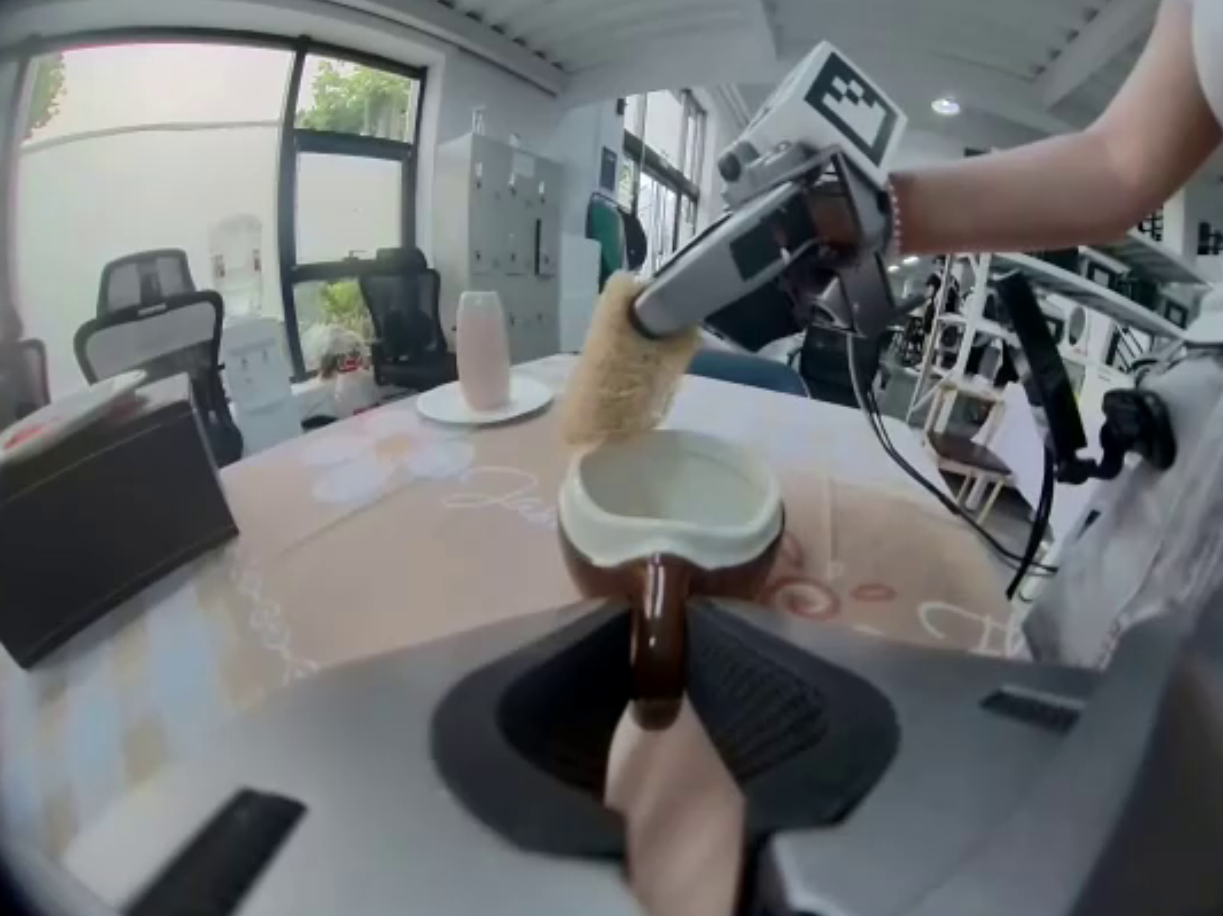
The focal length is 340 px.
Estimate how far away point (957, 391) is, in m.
1.583
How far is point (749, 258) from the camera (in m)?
0.151
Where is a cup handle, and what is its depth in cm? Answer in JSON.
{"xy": [657, 618], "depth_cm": 10.4}
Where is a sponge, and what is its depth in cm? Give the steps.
Location: (622, 386)
Edge pixels: (583, 353), (676, 387)
Apparent size = √((676 - 583)² + (387 - 353)²) = 99 px
Actual size ≈ 5.0 cm
Distance = focal length × actual size / apparent size = 340 × 5.0 / 99 = 17.2 cm
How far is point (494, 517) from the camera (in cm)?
20.7
